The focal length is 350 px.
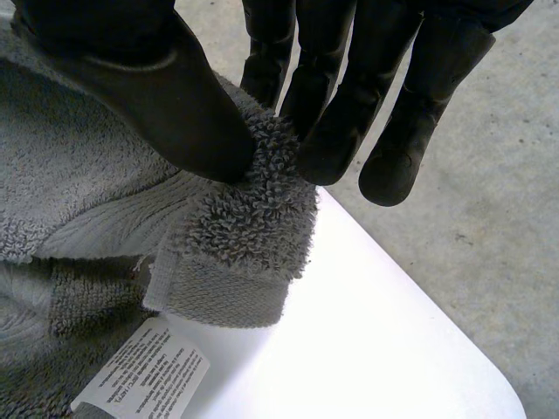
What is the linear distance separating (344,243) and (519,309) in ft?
0.946

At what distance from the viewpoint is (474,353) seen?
52.8 cm

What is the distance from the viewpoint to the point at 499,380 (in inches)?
20.50

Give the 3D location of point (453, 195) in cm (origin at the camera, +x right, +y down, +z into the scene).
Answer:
(27.8, -1.8, 53.6)

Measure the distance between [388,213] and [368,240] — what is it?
59mm

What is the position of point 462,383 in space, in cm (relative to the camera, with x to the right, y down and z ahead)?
(23.5, 22.3, 43.0)

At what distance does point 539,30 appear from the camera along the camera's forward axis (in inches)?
17.90

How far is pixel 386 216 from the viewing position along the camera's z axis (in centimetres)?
59.0

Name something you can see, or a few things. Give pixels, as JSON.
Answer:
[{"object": "white printed care label", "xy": [144, 375]}]

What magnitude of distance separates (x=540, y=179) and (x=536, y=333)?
23.7 cm

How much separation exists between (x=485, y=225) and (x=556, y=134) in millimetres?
154

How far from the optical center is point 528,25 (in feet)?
1.503

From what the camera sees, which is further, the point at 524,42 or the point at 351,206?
the point at 351,206

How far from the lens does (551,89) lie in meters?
0.460

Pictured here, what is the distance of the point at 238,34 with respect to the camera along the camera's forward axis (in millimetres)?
648

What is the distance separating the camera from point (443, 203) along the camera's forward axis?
0.546 metres
